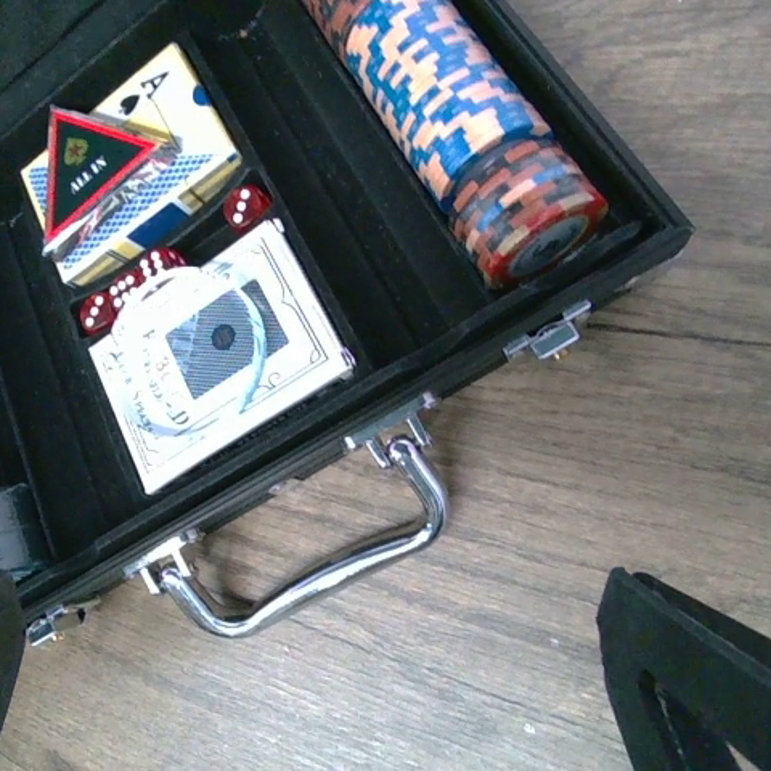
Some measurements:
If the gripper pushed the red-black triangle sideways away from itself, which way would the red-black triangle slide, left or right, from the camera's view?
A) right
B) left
B
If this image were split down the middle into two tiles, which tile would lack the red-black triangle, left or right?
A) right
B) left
A
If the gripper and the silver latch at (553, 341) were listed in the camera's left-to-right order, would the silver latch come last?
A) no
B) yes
B
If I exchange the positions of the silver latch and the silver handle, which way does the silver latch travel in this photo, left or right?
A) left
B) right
A
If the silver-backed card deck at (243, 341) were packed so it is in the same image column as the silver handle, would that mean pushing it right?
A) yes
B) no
A
